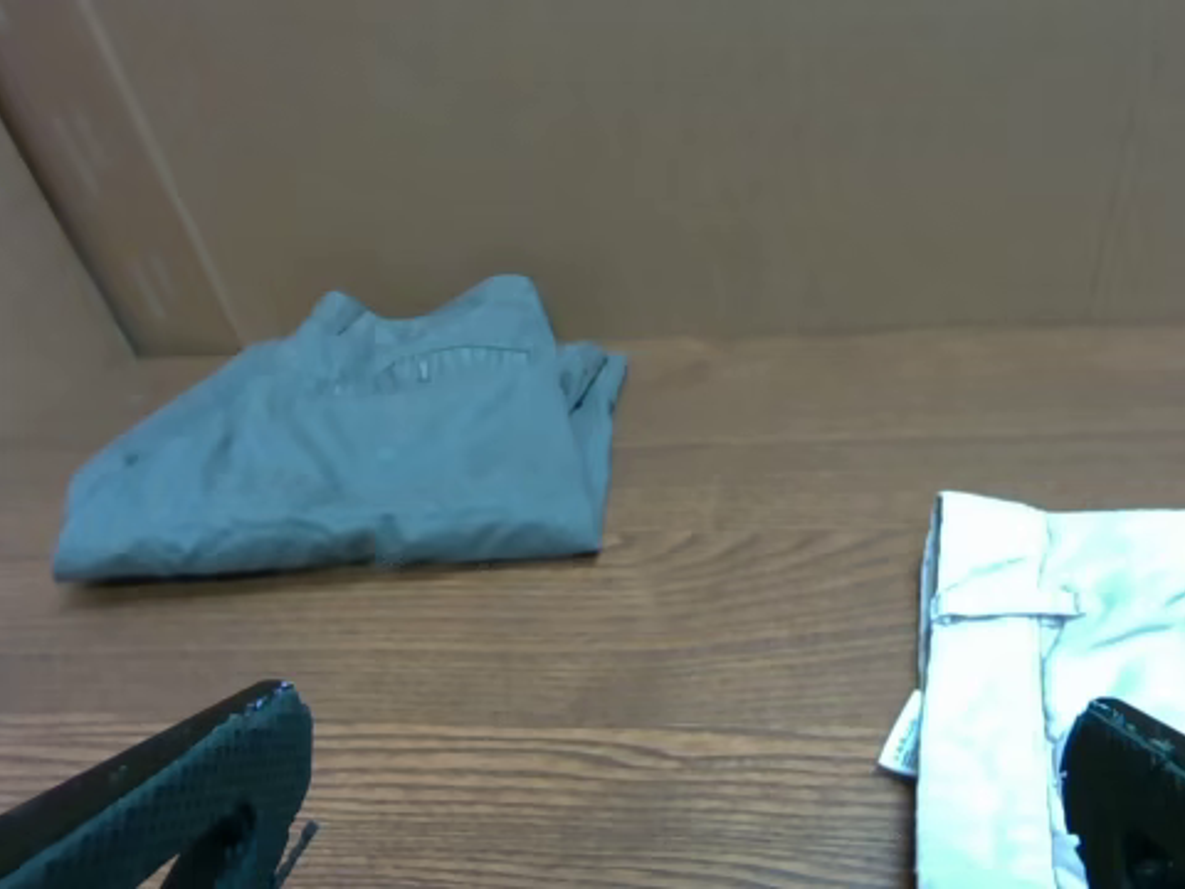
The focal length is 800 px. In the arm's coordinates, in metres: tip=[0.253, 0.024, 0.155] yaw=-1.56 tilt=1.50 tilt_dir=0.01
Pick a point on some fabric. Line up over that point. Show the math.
Fabric: at (391, 443)
Going straight down, the gripper lands: below the image
Offset right in the image ≈ -0.172 m
Offset up in the image ≈ 0.313 m
Image right, in the arm's axes = (cos(yaw), sin(yaw)) = (cos(-1.56), sin(-1.56)) = (0.011, -1.000)
Image up, in the arm's axes = (-sin(yaw), cos(yaw)) = (1.000, 0.011)
Move = offset right × image right + offset up × image up = -0.172 × (0.011, -1.000) + 0.313 × (1.000, 0.011) = (0.311, 0.175) m
Goal = tip + move = (0.253, 0.024) + (0.311, 0.175) = (0.564, 0.199) m
Distance to move = √(0.311² + 0.175²) = 0.357 m
Already lined up (within 0.02 m)? 0.357 ≥ 0.02, so no
